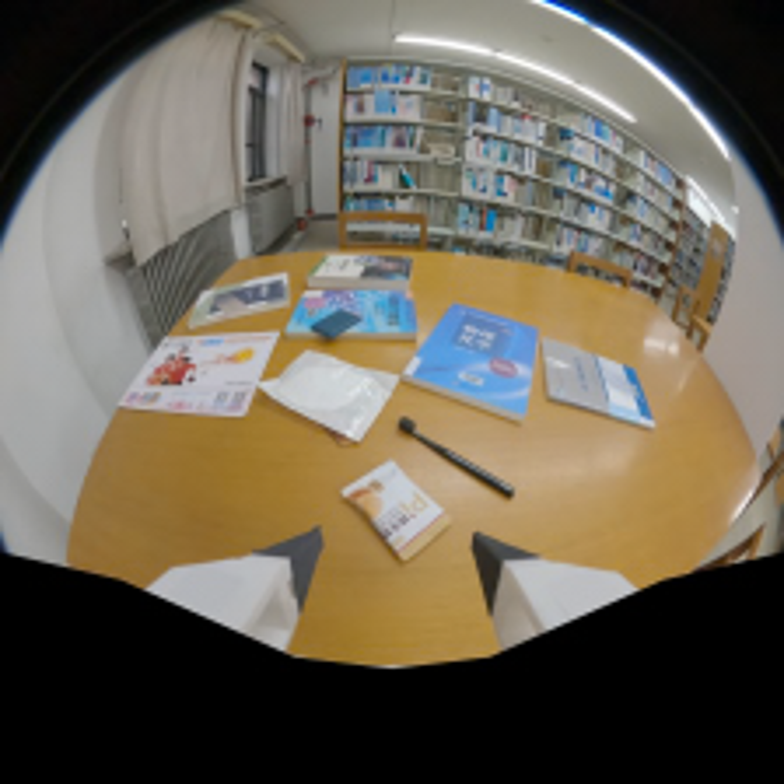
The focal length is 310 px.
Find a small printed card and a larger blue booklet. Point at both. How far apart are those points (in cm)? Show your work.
Small printed card: pixel (407, 519), depth: about 31.9 cm
Larger blue booklet: pixel (474, 358), depth: about 52.5 cm
Difference across the image: about 23.9 cm
Depth difference = 52.5 - 31.9 = 20.6 cm
Distance = sqrt(difference across the image^2 + depth difference^2) = sqrt(23.9^2 + 20.6^2) = 31.6 cm
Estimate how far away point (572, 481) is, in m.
0.361
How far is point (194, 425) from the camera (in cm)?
40.6
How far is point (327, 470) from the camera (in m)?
0.369
